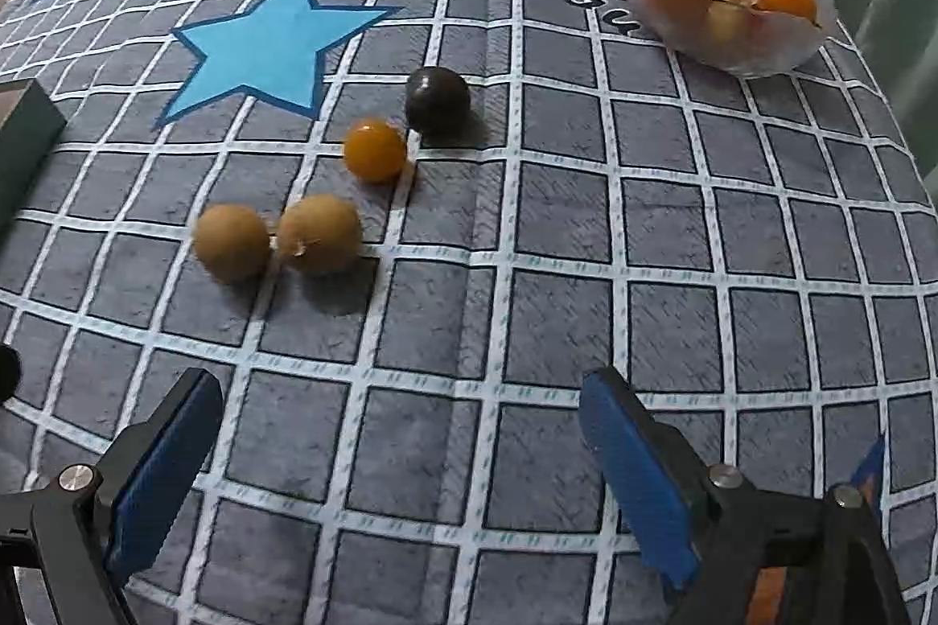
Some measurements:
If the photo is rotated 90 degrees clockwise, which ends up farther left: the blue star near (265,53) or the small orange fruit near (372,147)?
the small orange fruit
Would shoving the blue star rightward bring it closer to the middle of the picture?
yes
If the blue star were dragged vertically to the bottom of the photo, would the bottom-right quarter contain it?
no
